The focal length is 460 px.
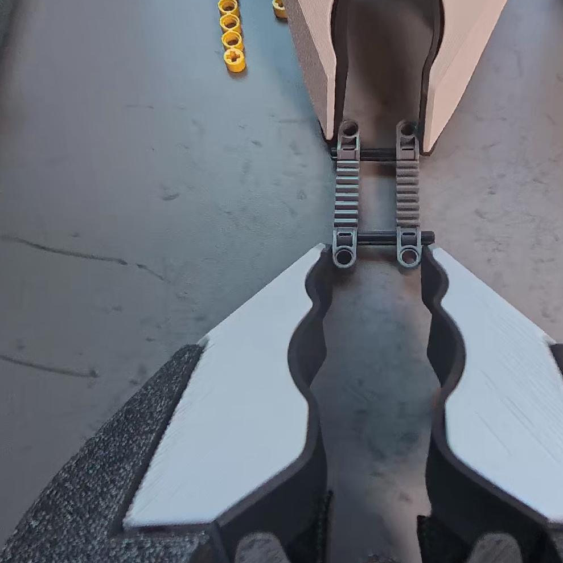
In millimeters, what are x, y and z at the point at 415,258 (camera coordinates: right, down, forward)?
(46, -8, 148)

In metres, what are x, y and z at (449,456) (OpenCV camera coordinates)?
(0.026, 0.027, 0.067)

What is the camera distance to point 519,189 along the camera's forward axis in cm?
15.4

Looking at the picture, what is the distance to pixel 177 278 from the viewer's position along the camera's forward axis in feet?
0.539

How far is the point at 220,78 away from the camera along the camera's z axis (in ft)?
0.607

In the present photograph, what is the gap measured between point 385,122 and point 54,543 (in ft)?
0.510

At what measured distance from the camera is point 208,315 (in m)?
0.159

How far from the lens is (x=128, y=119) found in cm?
18.5

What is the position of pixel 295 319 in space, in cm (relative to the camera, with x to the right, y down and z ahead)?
(0.4, 0.8, 10.2)

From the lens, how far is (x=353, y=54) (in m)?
0.180

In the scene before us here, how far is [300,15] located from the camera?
144mm

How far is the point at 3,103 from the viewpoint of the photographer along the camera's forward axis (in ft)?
0.635

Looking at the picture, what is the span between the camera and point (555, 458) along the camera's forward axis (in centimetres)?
6.2
